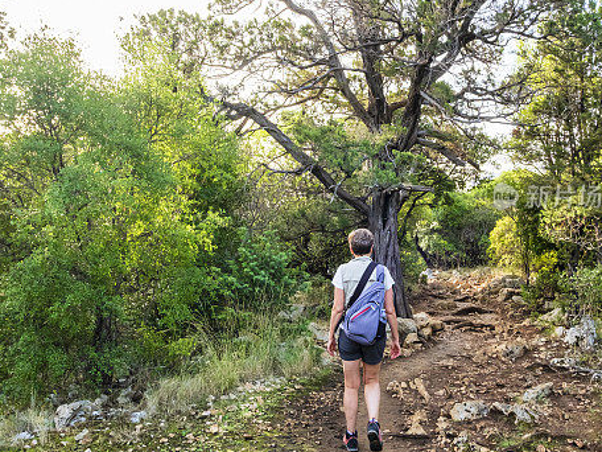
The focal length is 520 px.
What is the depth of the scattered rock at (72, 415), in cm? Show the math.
Edges: (53, 420), (95, 406)
True size ≈ 41.8 cm
Apparent size = √((95 − 53)² + (420 − 406)²) = 44 px
Distance from the camera = focal length × true size ÷ apparent size = 520 × 41.8 ÷ 44 = 494.0 cm
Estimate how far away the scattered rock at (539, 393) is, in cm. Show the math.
Edges: (522, 399), (553, 387)
True size ≈ 38.3 cm
Apparent size = √((553 − 522)² + (399 − 387)²) = 33 px
Distance from the camera = focal length × true size ÷ apparent size = 520 × 38.3 ÷ 33 = 603.5 cm
